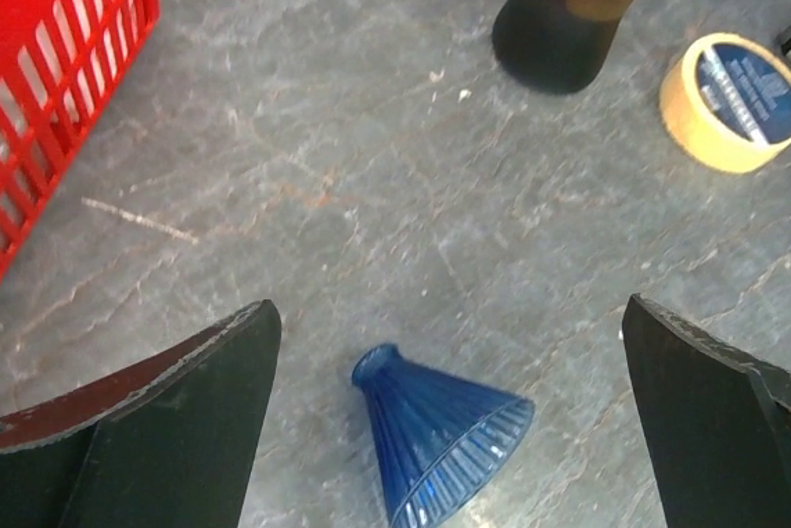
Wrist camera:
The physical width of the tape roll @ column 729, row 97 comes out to 10.0 centimetres.
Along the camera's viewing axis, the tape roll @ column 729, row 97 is 44.9 centimetres out.
